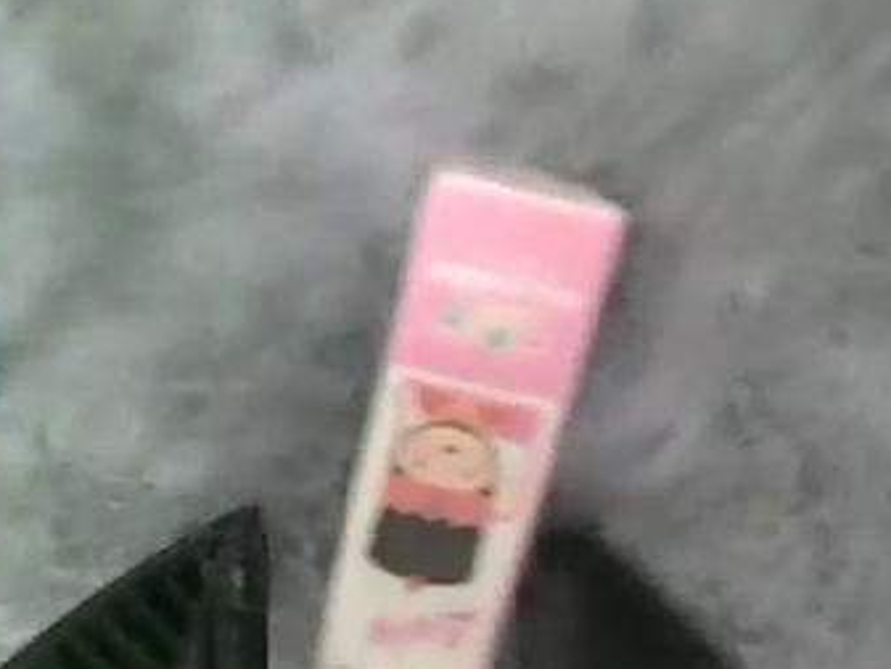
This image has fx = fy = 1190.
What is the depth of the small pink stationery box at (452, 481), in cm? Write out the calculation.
Physical size ≈ 1.7 cm
Edge pixels: (361, 458), (540, 505)
Size in the image = √((540 − 361)² + (505 − 458)²) = 185 px
Distance = focal length × physical size / size in the image = 1190 × 1.7 / 185 = 10.9 cm
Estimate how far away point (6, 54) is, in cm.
11.0
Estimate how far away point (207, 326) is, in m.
0.12
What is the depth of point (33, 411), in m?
0.12
